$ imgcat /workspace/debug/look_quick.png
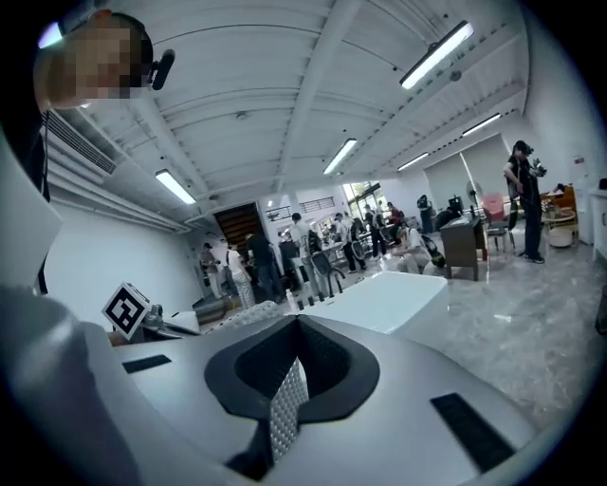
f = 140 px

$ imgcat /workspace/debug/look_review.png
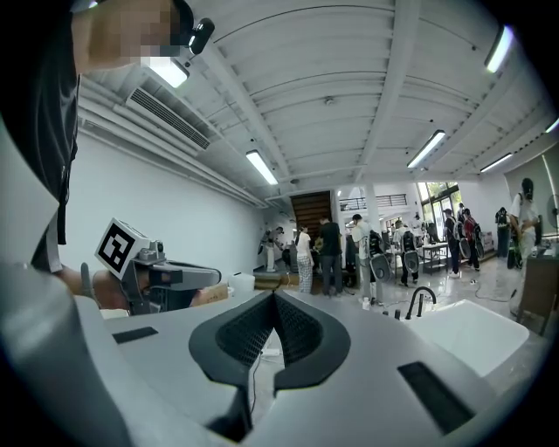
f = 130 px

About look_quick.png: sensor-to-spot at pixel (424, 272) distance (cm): 175
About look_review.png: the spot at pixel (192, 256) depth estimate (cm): 213
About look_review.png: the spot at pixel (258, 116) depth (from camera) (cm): 138
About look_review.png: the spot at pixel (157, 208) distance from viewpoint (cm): 161
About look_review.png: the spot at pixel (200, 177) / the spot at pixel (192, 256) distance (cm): 152
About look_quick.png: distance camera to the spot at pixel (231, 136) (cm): 164
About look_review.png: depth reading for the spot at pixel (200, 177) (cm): 234
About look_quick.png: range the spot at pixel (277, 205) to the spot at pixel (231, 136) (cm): 249
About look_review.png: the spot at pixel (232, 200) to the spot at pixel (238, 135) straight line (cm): 185
